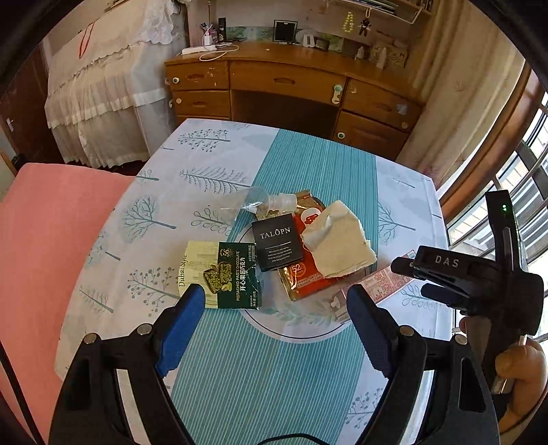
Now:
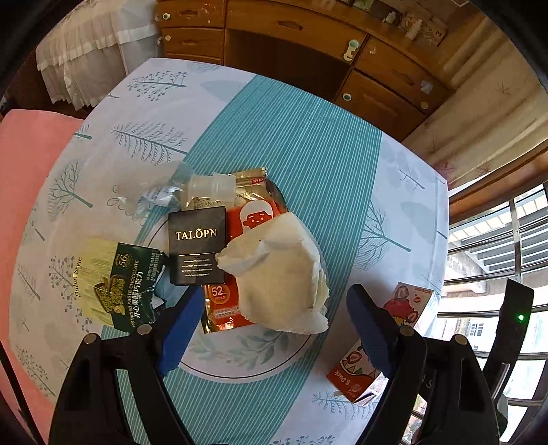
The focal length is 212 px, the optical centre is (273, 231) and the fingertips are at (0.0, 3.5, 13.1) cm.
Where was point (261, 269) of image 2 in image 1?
[329, 236]
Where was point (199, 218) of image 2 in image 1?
[276, 223]
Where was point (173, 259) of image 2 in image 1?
[260, 253]
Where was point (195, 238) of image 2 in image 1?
[274, 236]
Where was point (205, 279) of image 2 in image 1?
[288, 259]
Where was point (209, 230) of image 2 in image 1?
[284, 229]
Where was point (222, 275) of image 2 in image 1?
[301, 252]
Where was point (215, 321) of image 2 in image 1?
[298, 290]
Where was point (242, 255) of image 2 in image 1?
[318, 228]
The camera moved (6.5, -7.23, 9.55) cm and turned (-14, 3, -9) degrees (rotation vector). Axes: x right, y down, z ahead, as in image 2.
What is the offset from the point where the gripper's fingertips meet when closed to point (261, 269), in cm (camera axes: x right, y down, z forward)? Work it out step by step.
Match in image 1: (329, 236)
Lens distortion: small
With the camera's turn undone = (329, 236) rotated by (14, -3, 9) degrees = (321, 192)
Disparity in y = 192 - 269 = -77 px
Pixels from centre = 192 - 231 = -39 px
Depth = (focal length * move down - pixels from centre * move ahead) / disparity = (212 * (-7.23) - (-39) * 9.55) / (-77) = (-1532.76 - (-372.45)) / (-77) = -1160.31 / (-77) = 15.1 cm
Right of the camera = (x - centre x) * depth / focal length = (261 - 273) * 15.1 / 212 = -0.9 cm
Down from the camera = (y - centre y) * depth / focal length = (269 - 231) * 15.1 / 212 = 2.7 cm
Offset = (right, down, depth) - fingertips = (-0.9, 2.7, 15.1) - (0.0, 3.5, 13.1) = (-0.9, -0.8, 2.0) cm
Between the fingers? no
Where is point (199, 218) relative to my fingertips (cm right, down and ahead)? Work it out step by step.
Match in image 1: (276, 223)
Lens distortion: small
With the camera's turn undone = (276, 223) rotated by (14, -3, 9) degrees = (270, 169)
Disparity in x = 270 - 199 = 71 px
Pixels from centre = 270 - 273 = -3 px
Depth = (focal length * move right - pixels from centre * move ahead) / disparity = (212 * 6.5 - (-3) * 9.55) / 71 = (1378 - (-28.65)) / 71 = 1406.65 / 71 = 19.8 cm
Right of the camera: about -7.2 cm
Down from the camera: about -1.3 cm
Offset = (right, down, depth) - fingertips = (-7.2, -1.3, 19.8) - (0.0, 3.5, 13.1) = (-7.2, -4.8, 6.7) cm
Between the fingers? no
